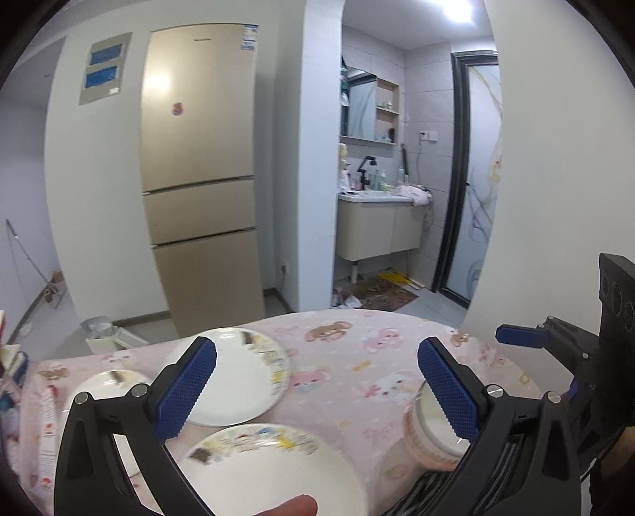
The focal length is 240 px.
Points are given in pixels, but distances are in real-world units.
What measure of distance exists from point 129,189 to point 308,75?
4.154 ft

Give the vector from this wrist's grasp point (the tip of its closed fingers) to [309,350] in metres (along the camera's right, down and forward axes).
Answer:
(-0.013, 0.111, 0.286)

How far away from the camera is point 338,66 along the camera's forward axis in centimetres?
102.6

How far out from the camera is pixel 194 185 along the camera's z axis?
93.3cm

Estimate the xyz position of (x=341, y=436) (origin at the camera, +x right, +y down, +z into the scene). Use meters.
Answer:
(0.032, 0.218, 0.259)

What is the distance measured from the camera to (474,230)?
5.302 ft

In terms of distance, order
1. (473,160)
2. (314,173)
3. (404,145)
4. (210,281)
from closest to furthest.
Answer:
(210,281), (314,173), (473,160), (404,145)

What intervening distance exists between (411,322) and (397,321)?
0.033 m

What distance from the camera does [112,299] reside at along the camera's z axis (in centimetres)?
131.3

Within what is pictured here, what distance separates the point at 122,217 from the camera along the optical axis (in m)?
1.191

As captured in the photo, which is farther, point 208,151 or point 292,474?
point 208,151

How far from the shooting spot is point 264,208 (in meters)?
1.678

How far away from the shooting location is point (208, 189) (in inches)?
38.24

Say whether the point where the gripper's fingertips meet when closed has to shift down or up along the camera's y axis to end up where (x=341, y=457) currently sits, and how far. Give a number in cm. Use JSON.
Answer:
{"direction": "down", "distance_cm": 17.1}

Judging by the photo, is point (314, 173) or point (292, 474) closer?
point (292, 474)

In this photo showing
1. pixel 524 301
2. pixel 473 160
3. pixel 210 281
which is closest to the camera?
pixel 524 301

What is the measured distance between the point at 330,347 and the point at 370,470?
9.35 inches

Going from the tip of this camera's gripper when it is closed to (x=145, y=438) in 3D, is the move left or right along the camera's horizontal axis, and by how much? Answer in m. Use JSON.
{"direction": "left", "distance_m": 0.047}

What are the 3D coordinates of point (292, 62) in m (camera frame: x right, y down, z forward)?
(-0.142, -1.190, 1.031)

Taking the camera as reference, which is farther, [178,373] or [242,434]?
[242,434]

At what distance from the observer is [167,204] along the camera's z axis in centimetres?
90.3

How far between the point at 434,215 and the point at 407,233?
0.369 meters

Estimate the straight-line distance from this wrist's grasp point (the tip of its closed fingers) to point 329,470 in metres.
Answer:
0.204

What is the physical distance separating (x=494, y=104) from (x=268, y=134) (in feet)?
5.565

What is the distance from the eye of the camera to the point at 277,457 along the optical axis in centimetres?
22.1

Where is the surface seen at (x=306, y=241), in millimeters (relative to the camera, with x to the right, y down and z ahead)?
(-57, -153, 1405)

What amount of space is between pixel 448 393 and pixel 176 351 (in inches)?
17.09
